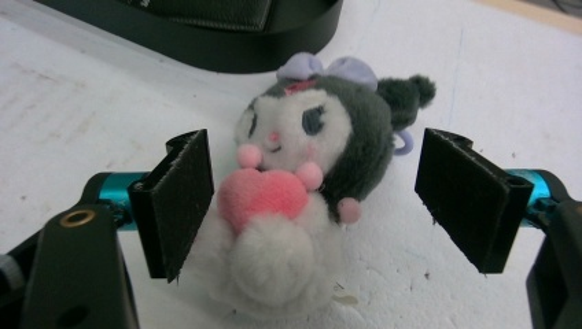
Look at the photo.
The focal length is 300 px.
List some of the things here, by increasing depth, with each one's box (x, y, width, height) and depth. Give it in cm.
plush toy: [192, 53, 243, 265], 10.6 cm
black round tray: [36, 0, 306, 73], 22.0 cm

